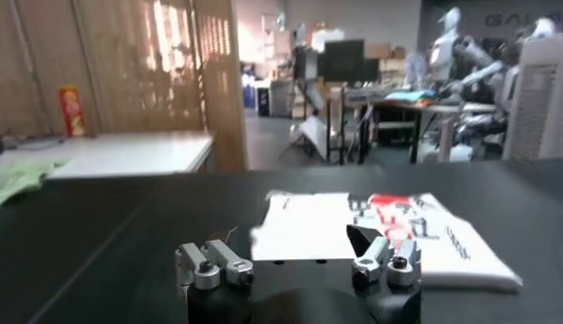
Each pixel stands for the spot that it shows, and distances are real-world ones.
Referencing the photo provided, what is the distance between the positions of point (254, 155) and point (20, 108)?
2.586 m

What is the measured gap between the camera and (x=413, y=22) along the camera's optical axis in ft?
20.553

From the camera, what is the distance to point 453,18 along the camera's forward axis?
2.628 metres

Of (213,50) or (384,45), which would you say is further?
(384,45)

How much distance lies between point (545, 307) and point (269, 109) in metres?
6.464

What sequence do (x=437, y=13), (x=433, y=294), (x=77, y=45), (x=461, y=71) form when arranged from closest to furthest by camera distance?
(x=433, y=294)
(x=77, y=45)
(x=461, y=71)
(x=437, y=13)

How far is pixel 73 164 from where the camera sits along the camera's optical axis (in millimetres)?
848

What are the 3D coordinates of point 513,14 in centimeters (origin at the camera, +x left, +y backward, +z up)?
(-474.3, -589.2, 299.7)

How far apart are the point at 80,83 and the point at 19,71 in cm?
26.1

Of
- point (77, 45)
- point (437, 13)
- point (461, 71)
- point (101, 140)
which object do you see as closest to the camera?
point (101, 140)

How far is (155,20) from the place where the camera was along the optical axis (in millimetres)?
1291

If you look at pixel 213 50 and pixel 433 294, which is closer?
pixel 433 294

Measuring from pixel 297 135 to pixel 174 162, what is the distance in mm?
3282

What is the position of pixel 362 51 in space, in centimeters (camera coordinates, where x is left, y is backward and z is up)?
(-61.8, -222.5, 84.7)

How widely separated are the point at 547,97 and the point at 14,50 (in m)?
2.339

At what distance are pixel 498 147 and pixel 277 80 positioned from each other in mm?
4449

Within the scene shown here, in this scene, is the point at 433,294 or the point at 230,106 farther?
the point at 230,106

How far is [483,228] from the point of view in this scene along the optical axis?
0.453 metres

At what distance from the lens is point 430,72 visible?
2851 mm

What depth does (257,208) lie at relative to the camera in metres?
0.544

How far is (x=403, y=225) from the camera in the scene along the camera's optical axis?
0.452 m

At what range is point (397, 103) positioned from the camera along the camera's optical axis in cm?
202.6

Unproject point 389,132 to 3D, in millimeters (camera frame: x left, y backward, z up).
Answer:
(-1532, -4115, 412)
